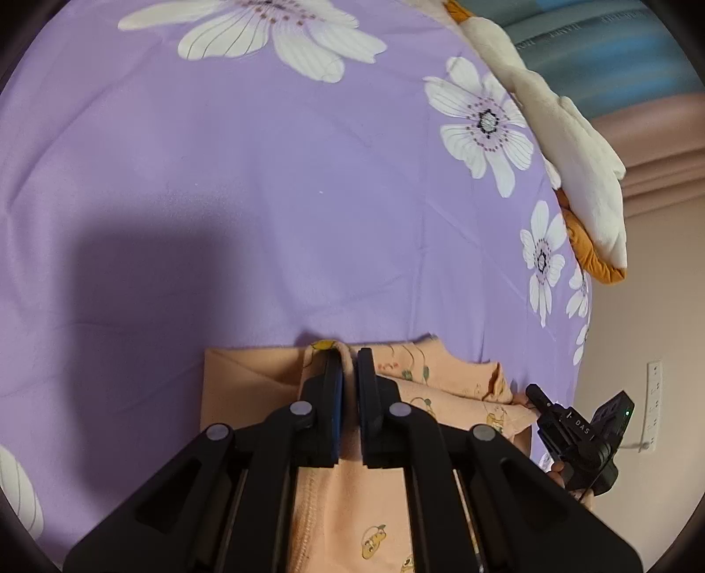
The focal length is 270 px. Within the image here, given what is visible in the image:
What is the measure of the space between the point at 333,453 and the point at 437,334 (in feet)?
0.49

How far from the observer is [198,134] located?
0.340 ft

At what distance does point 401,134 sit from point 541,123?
504 millimetres

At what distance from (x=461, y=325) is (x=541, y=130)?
56.9 centimetres

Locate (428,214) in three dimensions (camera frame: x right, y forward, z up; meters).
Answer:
(0.062, 0.213, 0.061)

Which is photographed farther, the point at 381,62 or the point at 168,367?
the point at 381,62

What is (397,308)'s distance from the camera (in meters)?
0.17

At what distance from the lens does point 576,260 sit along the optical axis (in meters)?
0.53

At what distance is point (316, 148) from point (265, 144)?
35 mm

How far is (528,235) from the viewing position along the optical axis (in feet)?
1.32

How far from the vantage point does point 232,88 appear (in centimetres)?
11.7

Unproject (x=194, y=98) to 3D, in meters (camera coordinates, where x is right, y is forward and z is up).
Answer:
(-0.087, 0.101, 0.104)

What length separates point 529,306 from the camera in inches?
14.23

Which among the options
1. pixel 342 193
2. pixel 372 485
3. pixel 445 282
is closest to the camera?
pixel 372 485

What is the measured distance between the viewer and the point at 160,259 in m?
0.09

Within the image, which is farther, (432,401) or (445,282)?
(445,282)

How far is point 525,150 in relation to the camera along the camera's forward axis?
0.35 m

